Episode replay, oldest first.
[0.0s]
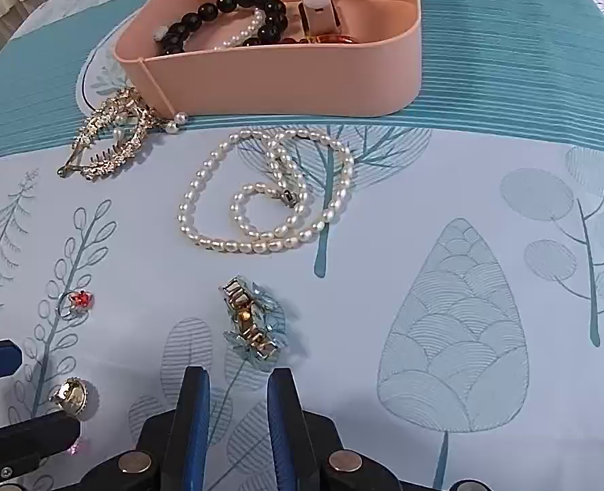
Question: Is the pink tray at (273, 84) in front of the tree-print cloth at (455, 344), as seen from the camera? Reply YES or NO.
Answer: NO

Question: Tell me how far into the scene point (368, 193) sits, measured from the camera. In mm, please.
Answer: ~187mm

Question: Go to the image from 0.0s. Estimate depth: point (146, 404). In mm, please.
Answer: ~157mm

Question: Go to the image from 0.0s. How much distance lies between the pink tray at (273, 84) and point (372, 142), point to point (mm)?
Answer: ~57mm

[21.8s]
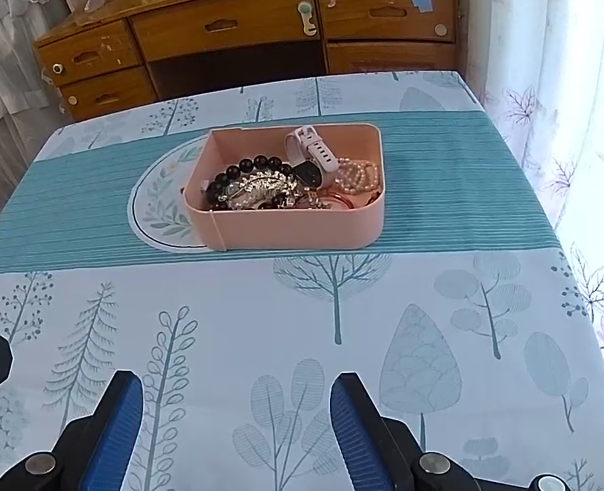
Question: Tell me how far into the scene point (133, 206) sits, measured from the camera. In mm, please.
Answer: ~467mm

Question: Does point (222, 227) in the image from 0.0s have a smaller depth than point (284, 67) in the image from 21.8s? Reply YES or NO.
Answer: YES

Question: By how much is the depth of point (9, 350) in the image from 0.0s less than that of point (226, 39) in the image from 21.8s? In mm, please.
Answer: 851mm

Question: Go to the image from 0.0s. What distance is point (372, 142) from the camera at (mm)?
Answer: ~200mm

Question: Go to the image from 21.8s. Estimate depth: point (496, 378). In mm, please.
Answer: ~286mm

